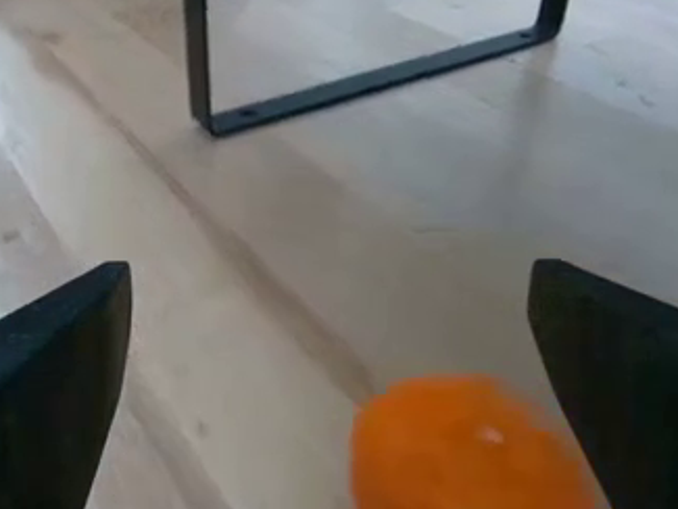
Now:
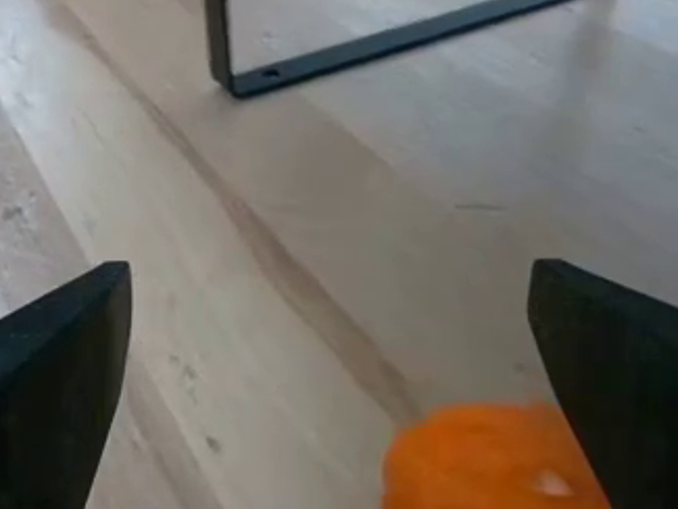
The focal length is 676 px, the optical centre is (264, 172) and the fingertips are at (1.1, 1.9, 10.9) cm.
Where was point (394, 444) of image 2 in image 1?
[358, 420]
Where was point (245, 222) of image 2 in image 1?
[226, 244]
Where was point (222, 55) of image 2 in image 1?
[202, 96]
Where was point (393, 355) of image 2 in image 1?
[365, 358]
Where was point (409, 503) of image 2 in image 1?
[374, 460]
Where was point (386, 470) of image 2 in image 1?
[353, 441]
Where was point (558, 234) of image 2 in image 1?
[505, 252]
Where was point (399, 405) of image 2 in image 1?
[367, 398]
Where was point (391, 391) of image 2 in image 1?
[359, 386]
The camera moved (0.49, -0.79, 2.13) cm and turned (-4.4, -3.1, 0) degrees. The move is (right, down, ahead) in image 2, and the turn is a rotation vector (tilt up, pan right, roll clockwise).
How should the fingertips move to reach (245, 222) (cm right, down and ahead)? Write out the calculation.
In image 1: (226, 244)
Lens distortion: small
Without the rotation = (226, 244) rotated by (4.4, 3.1, 0) degrees = (263, 192)
Parallax in y = 192 - 222 = -30 px
Pixels from centre = 192 - 172 = 20 px
Depth = (focal length · move down - pixels from centre · move ahead) / parallax = (676 · (-0.79) - 20 · 2.13) / (-30) = (-534.04 - 42.6) / (-30) = -576.64 / (-30) = 19.2 cm
Right of the camera = (x - centre x) · depth / focal length = (245 - 264) · 19.2 / 676 = -0.5 cm
Down from the camera = (y - centre y) · depth / focal length = (222 - 172) · 19.2 / 676 = 1.4 cm
Offset = (right, down, depth) - fingertips = (-0.5, 1.4, 19.2) - (1.1, 1.9, 10.9) = (-1.6, -0.5, 8.3) cm
Would closing now pinch that exact spot? no
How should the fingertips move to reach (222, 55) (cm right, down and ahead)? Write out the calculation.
In image 1: (202, 96)
Lens distortion: small
Without the rotation = (202, 96) rotated by (4.4, 3.1, 0) degrees = (238, 43)
Parallax in x = 238 - 222 = 16 px
Pixels from centre = 238 - 264 = -26 px
Depth = (focal length · move right - pixels from centre · move ahead) / parallax = (676 · 0.49 - (-26) · 2.13) / 16 = (331.24 - (-55.38)) / 16 = 386.62 / 16 = 24.2 cm
Right of the camera = (x - centre x) · depth / focal length = (222 - 264) · 24.2 / 676 = -1.5 cm
Down from the camera = (y - centre y) · depth / focal length = (55 - 172) · 24.2 / 676 = -4.2 cm
Offset = (right, down, depth) - fingertips = (-1.5, -4.2, 24.2) - (1.1, 1.9, 10.9) = (-2.6, -6.1, 13.3) cm
Would closing now pinch that exact spot? no
